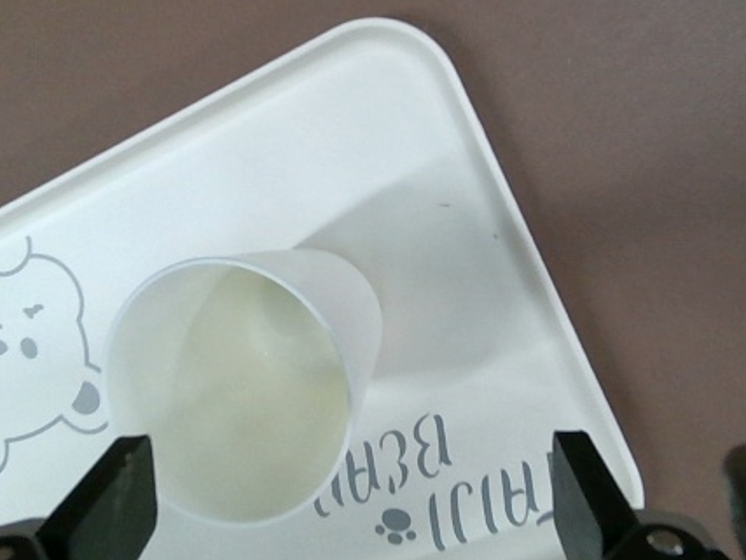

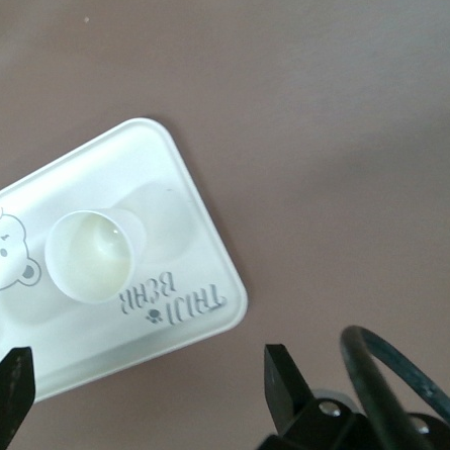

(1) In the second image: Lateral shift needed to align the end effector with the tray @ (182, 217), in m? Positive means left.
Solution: -0.021
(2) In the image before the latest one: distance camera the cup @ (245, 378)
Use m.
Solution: 0.263
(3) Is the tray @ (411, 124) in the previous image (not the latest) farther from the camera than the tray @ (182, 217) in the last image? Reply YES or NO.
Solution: NO
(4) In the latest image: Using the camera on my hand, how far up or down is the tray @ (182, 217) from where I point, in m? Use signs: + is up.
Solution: +0.026
